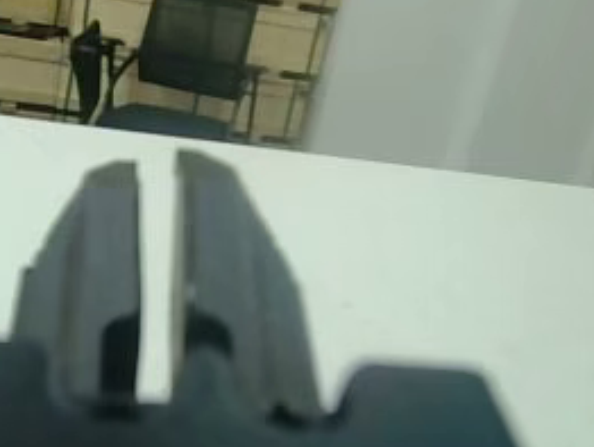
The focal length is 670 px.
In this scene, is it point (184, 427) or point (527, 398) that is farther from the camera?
point (527, 398)

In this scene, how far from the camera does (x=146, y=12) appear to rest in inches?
112.12

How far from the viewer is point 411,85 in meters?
2.79

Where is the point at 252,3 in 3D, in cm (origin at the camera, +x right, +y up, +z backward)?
(-17.1, 85.6, -262.5)

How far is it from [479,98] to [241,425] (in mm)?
2784

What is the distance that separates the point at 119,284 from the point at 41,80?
120.38 inches

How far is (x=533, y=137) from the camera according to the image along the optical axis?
275.1cm

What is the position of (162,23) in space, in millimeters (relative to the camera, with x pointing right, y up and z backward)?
(-532, 800, -2629)

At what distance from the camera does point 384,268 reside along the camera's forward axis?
1.507 ft

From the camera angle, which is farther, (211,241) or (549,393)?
(549,393)

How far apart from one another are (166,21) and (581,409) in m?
2.53

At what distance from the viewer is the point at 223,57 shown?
2631mm

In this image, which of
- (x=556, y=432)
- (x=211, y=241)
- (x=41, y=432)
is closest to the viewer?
(x=41, y=432)

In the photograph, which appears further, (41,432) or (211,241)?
(211,241)

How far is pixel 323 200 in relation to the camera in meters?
0.58

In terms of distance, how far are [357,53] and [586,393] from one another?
99.67 inches

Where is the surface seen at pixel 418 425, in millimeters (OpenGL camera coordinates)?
(10, -18, -62)

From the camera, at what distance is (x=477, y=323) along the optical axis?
41.0cm

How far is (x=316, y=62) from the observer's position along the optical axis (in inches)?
113.63

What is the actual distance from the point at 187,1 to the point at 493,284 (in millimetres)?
2383

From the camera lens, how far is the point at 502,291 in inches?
18.34

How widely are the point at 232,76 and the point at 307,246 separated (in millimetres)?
2284

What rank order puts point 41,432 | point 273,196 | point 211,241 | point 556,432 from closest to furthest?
point 41,432 < point 211,241 < point 556,432 < point 273,196
